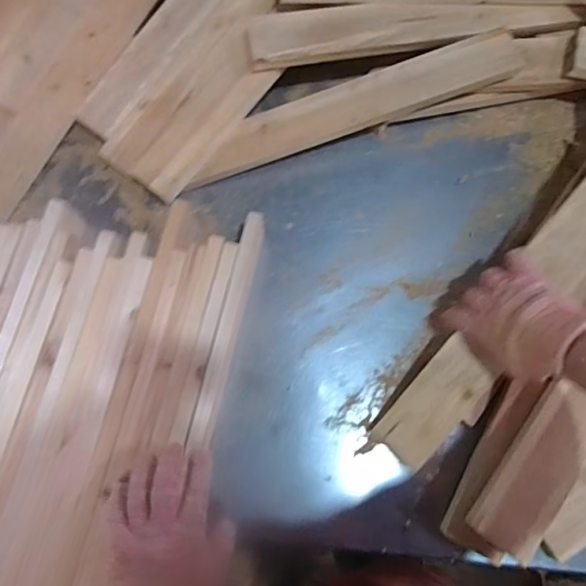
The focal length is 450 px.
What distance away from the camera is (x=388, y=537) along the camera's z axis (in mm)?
543

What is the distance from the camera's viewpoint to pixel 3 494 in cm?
49.0

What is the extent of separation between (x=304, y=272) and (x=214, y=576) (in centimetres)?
36.4

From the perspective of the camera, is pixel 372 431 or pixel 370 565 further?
pixel 370 565

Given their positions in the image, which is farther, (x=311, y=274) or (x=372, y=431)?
(x=311, y=274)

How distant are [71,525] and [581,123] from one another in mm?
879

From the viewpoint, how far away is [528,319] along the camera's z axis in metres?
0.45

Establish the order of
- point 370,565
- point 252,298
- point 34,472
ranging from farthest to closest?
point 370,565 > point 252,298 > point 34,472

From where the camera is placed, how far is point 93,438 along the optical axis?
0.50 meters

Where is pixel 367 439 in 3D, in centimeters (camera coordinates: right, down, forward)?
(9.2, 18.2, 56.2)

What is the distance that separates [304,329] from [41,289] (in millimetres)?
332

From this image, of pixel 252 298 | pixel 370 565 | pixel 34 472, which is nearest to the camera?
pixel 34 472

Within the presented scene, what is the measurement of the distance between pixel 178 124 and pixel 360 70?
0.28 m

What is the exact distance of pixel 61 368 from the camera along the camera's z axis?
521mm

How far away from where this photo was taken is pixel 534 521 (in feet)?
1.64

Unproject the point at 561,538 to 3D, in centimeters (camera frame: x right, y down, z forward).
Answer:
(30.8, 28.1, 52.3)

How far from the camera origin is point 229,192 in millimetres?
650

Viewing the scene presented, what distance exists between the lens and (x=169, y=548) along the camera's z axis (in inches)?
16.20

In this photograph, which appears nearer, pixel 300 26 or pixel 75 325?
pixel 75 325

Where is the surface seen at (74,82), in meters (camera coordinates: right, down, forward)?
(-0.325, -0.313, 0.660)

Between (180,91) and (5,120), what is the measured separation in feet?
0.88

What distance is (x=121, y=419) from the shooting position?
1.667ft

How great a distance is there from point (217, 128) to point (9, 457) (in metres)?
0.48
